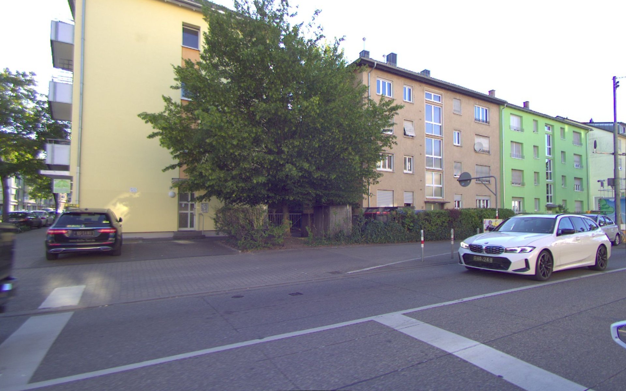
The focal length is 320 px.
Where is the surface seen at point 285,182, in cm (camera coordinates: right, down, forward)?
(-111, -53, 1175)

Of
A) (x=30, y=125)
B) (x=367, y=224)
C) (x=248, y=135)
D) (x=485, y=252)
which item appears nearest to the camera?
(x=485, y=252)

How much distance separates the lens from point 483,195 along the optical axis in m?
30.5

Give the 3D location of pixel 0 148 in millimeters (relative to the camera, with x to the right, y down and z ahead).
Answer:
(-19712, -2947, 20069)

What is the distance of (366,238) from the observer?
45.9 feet

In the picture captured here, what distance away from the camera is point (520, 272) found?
7556 millimetres

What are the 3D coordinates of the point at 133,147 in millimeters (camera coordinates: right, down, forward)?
(-9001, -2428, 15926)

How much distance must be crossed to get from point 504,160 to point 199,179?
102 ft

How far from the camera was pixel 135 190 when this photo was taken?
15.9 m

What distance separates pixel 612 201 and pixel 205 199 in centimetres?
2249

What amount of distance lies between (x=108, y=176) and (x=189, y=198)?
3.83 meters

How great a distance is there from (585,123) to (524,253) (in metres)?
55.8

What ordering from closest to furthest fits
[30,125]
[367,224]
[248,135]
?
[248,135] → [367,224] → [30,125]

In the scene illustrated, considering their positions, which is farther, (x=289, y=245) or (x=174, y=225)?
(x=174, y=225)

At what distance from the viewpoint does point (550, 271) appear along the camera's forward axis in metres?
7.28

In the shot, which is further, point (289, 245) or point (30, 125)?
point (30, 125)

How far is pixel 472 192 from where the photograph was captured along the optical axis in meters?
29.6

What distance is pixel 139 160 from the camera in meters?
16.0

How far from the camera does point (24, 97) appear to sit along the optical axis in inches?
809

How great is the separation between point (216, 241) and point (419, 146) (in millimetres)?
18952

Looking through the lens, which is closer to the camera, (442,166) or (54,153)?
(54,153)

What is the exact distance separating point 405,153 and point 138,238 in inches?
773

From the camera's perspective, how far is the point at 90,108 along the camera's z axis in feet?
49.5
